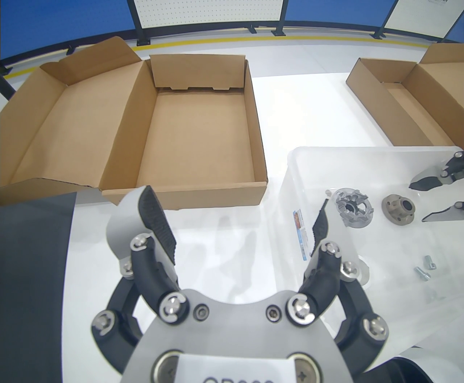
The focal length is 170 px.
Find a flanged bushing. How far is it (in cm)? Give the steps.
Pixel: (398, 210)
Endpoints: (393, 223), (402, 196)
Apparent size = sqrt((402 - 393)^2 + (223 - 196)^2) = 28 px
Physical size ≈ 4.6 cm
Depth = focal length * physical size / apparent size = 170 * 4.6 / 28 = 27.9 cm
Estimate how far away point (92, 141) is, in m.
0.265
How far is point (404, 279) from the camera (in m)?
0.239
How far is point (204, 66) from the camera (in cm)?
36.5
